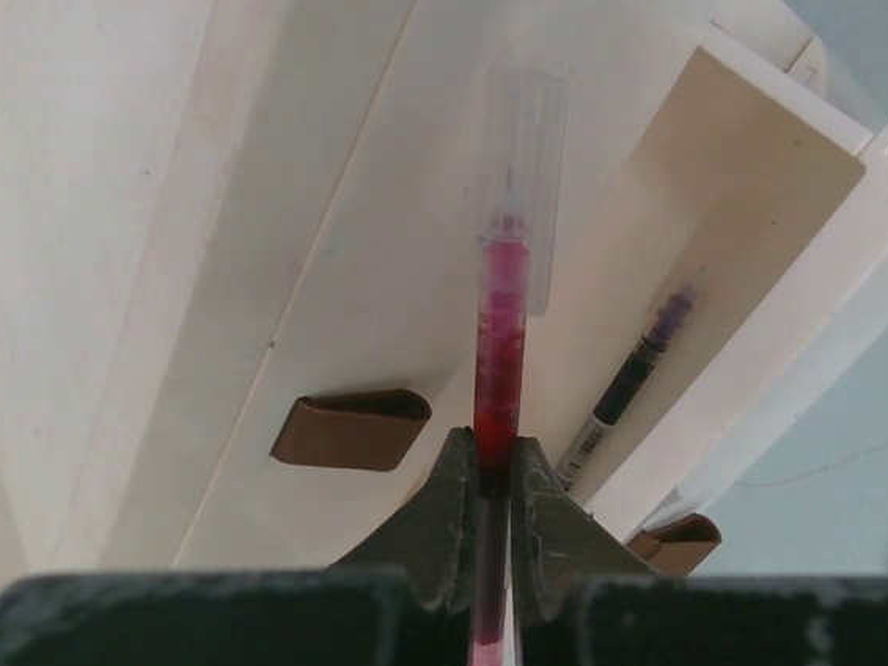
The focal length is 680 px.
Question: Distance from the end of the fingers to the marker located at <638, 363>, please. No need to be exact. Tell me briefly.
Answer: Something like 0.10 metres.

